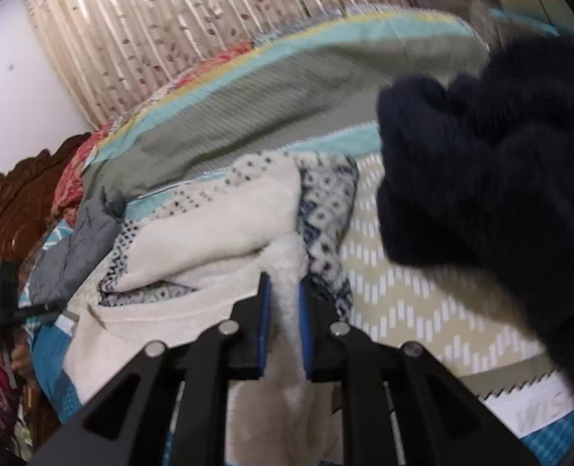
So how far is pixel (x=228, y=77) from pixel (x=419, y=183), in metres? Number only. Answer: 0.552
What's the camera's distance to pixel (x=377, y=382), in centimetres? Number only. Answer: 5.4
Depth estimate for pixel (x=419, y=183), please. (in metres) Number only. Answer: 0.138
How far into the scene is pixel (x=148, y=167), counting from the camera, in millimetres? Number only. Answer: 596
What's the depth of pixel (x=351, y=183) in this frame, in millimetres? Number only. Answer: 257
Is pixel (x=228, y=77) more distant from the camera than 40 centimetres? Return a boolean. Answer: true
